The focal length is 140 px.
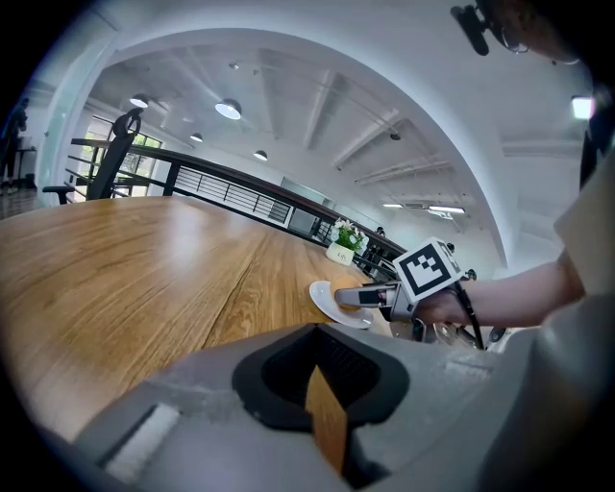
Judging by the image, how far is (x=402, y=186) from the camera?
4.169 metres

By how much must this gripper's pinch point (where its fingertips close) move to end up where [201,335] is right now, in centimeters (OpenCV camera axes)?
(-12.1, 3.8, 0.7)

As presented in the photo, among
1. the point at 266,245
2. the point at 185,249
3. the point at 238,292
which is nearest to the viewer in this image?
the point at 238,292

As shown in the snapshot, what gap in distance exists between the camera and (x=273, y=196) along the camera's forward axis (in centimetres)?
80.8

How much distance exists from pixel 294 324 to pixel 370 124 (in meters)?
3.962

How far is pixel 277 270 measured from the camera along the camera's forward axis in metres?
0.337

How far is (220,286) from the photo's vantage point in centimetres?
19.9

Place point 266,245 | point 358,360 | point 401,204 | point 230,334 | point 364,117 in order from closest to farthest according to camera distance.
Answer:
1. point 358,360
2. point 230,334
3. point 266,245
4. point 364,117
5. point 401,204

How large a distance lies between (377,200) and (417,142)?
11.582 ft

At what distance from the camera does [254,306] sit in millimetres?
198

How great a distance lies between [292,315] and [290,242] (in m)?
0.444

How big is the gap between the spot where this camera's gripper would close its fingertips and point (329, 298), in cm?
19.8

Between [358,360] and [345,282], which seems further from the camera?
[345,282]

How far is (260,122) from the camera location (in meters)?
3.613

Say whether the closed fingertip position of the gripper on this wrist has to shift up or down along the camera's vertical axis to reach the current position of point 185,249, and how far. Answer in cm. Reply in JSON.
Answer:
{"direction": "up", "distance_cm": 5.1}

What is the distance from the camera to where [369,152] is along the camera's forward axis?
3.465 m

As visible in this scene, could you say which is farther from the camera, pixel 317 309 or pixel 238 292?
pixel 317 309

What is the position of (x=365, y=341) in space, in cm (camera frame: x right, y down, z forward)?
(3.2, 5.4, 7.2)

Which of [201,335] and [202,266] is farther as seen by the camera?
[202,266]

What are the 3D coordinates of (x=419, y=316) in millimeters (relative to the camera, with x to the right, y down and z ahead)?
(158, 99, 168)

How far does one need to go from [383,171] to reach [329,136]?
1954 mm

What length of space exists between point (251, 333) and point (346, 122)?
4.216m

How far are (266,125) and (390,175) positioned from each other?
4152mm

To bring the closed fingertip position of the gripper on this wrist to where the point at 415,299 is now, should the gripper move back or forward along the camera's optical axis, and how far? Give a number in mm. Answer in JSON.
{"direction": "forward", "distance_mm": 45}

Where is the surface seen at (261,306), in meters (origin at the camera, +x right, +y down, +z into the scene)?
(-0.072, 0.088, 0.205)

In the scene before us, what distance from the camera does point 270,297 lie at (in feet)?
0.770

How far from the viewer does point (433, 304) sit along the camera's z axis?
0.157m
